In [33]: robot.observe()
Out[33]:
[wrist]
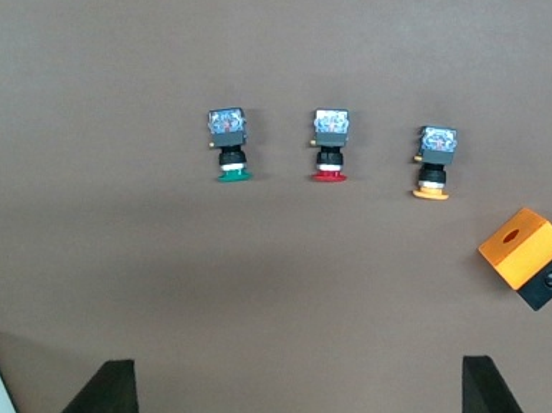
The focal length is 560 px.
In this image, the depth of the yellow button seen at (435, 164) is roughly 0.586 meters.
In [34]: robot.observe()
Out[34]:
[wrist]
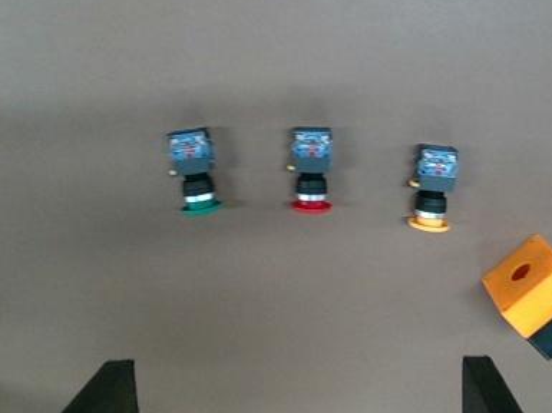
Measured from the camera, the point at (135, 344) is 0.611 meters away.
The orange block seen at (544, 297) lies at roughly 0.464 meters from the camera.
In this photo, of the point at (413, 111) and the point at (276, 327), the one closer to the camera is the point at (413, 111).
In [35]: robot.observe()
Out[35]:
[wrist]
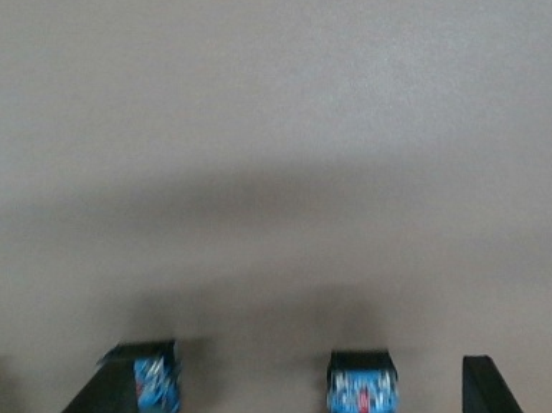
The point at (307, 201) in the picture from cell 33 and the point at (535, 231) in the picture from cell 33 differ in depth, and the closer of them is the point at (535, 231) in the picture from cell 33.
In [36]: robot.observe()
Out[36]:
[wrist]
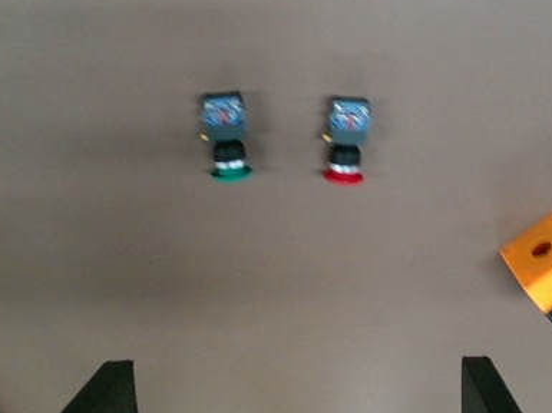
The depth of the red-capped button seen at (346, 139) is 0.490 meters.
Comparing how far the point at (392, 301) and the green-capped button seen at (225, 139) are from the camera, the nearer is the green-capped button seen at (225, 139).
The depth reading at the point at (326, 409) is 0.658 meters.
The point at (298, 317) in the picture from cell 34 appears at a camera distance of 0.581 meters.
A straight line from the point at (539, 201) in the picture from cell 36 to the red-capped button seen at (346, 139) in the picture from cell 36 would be 0.214 meters long.
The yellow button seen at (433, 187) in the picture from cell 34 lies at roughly 0.494 meters from the camera.
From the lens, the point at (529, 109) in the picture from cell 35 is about 0.280 meters away.
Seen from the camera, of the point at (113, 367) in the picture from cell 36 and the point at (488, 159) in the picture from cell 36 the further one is the point at (488, 159) in the picture from cell 36.
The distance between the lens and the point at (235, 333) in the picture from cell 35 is 0.315 meters.
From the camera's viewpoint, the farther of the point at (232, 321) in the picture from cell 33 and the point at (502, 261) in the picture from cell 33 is the point at (232, 321) in the picture from cell 33.
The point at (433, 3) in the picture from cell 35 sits 0.276 meters from the camera.
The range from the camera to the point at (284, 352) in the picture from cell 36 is 0.626 meters.
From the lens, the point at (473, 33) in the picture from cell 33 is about 0.570 meters away.
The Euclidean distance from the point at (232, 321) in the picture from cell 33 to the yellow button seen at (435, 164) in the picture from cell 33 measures 0.297 meters.
